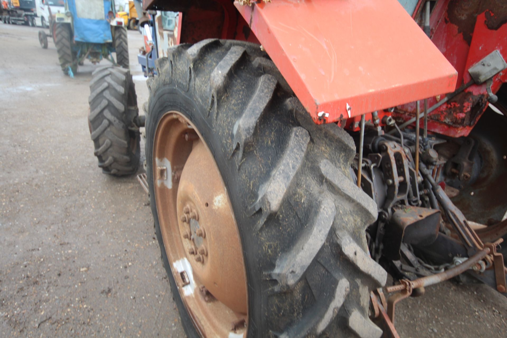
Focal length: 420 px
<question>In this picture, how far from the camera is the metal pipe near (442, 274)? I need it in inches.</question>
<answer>about 62.2 inches</answer>
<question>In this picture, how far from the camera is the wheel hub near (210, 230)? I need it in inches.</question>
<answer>about 60.4 inches</answer>
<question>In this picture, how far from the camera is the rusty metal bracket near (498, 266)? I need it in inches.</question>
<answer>about 67.7 inches</answer>
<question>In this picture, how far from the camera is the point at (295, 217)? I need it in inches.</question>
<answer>about 43.0 inches</answer>
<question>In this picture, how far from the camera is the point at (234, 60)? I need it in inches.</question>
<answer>about 48.0 inches</answer>
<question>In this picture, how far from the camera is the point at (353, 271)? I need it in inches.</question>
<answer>about 43.8 inches</answer>
